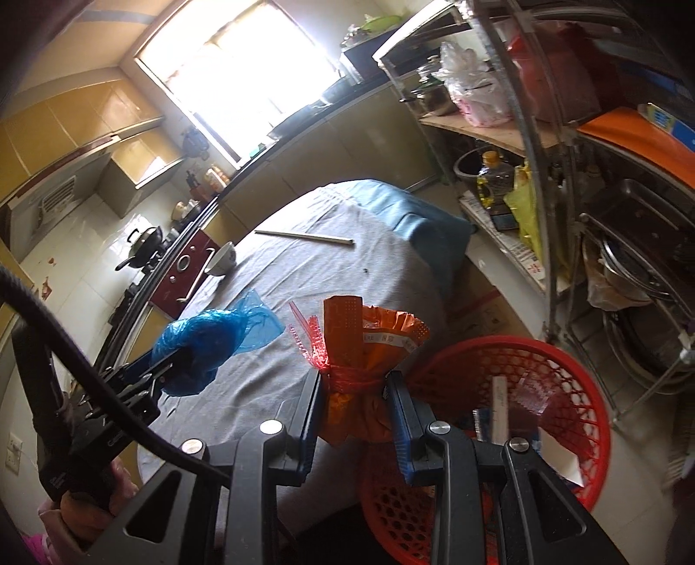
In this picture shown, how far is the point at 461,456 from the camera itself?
2.50 inches

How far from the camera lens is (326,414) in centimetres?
10.8

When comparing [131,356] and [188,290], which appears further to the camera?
[188,290]

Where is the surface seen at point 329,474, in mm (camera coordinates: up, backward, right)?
(-151, -207, -21)

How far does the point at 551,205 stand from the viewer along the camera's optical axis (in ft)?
1.200

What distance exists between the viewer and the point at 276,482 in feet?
0.215

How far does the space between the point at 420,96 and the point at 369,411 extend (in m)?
0.926

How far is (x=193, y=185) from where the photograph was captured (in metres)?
1.784

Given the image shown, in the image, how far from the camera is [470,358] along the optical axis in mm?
262

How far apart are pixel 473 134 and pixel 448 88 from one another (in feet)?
0.433

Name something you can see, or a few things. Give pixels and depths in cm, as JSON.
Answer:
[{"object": "red basket", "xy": [547, 382], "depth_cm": 20.4}, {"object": "orange packet", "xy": [369, 347], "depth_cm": 11.5}]

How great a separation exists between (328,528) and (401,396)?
0.239 metres

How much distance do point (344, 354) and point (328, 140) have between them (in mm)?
1578

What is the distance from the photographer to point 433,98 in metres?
0.624

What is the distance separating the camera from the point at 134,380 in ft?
0.594

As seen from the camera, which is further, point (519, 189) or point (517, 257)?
point (517, 257)

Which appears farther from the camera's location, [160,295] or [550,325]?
[160,295]

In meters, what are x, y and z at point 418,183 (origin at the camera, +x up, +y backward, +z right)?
(0.780, -1.534, 0.423)
